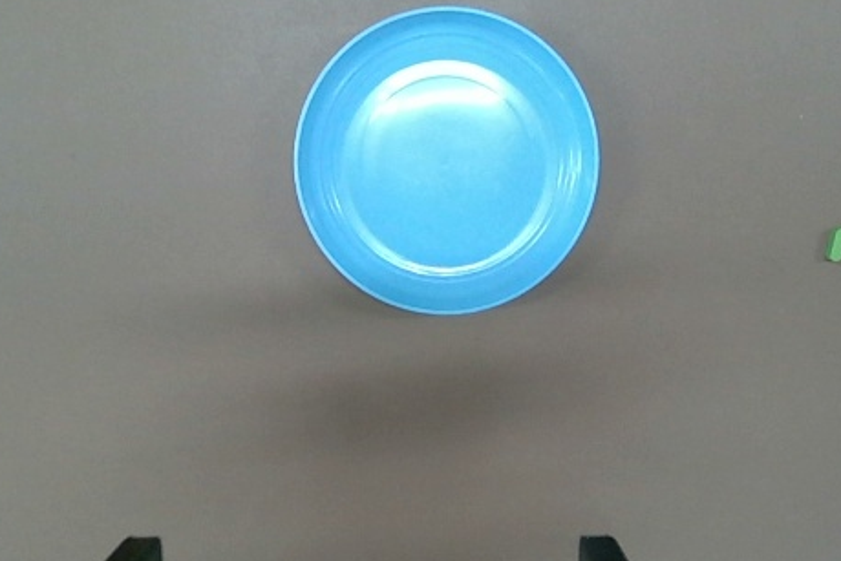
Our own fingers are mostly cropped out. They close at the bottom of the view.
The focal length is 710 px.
In the picture from the camera on the wrist, what's the up/down difference between the blue plate at column 445, row 148 and the gripper's direction line? (in centimeters) Return JSON. Count down as positive. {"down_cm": -12.5}
how far in front of the tool tip is the blue plate at column 445, row 148, along the approach
(in centimeters) Return JSON. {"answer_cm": 32.4}
Which side of the fingers is the blue plate at column 445, row 148 on, and how far over? (in centimeters) Return JSON. Use signs: + is right. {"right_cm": 2.9}
